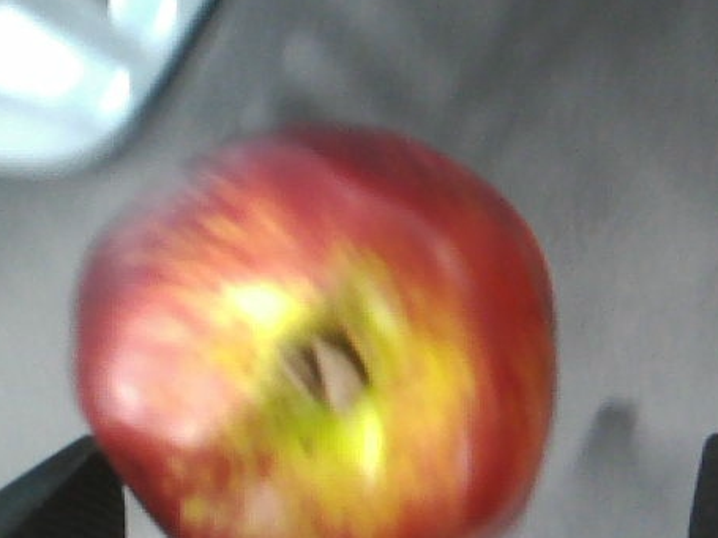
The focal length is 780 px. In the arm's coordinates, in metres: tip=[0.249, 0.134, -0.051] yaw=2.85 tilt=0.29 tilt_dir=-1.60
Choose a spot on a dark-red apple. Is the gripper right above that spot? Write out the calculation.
Dark-red apple: pixel (317, 362)
Going straight down, the gripper lands at: (407, 496)
Error right in the picture ≈ -0.011 m
Error up in the picture ≈ 0.024 m
Picture right, in the arm's axes = (cos(yaw), sin(yaw)) = (cos(2.85), sin(2.85)) = (-0.958, 0.287)
Picture up, in the arm's axes = (-sin(yaw), cos(yaw)) = (-0.287, -0.958)
Move = error right * picture right + error up * picture up = -0.011 * (-0.958, 0.287) + 0.024 * (-0.287, -0.958) = (0.004, -0.026) m
Goal = tip + move = (0.249, 0.134) + (0.004, -0.026) = (0.253, 0.108) m
Length of the move = sqrt(0.004^2 + (-0.026)^2) = 0.026 m
Lined up (within 0.02 m)? 0.026 >= 0.02, so no
